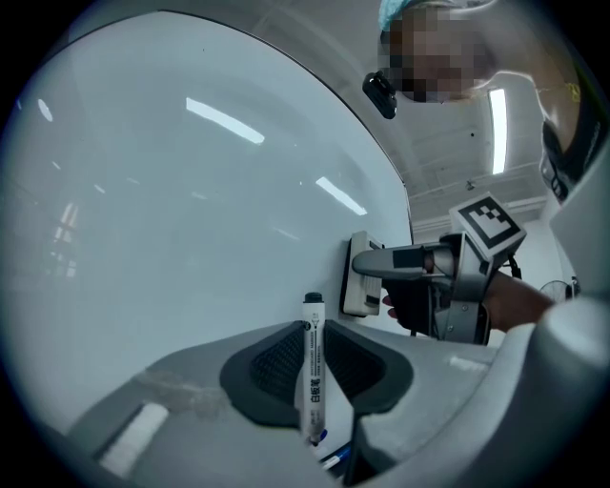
If you measured from the camera, how much farther would the point at (336, 244) be than the eraser at (362, 279)? Use a full sentence. Answer: From the viewpoint, the point at (336, 244) is farther than the eraser at (362, 279) by approximately 0.045 m.
If you measured from the camera, how much farther would the point at (244, 151) be than the point at (314, 315)? Use a full sentence. Answer: From the viewpoint, the point at (244, 151) is farther than the point at (314, 315) by approximately 0.035 m.
If you measured from the camera, how much farther would the point at (259, 315) be than the white marker pen at (313, 367)? Use a full sentence. Answer: From the viewpoint, the point at (259, 315) is farther than the white marker pen at (313, 367) by approximately 0.030 m.
How distant is the white marker pen at (313, 367) from the point at (314, 315)? Use a full sentence. Answer: The point at (314, 315) and the white marker pen at (313, 367) sit about 0.045 m from each other.
Guess how far the point at (256, 306) is from the lens. Use a full sentence. Answer: The point at (256, 306) lies at roughly 0.124 m from the camera.
Give me the depth of the point at (212, 258). Use a full sentence. Answer: The photo places the point at (212, 258) at a depth of 0.107 m.
depth of the point at (418, 277)
Use a full sentence. Answer: The point at (418, 277) appears at a camera distance of 0.117 m.
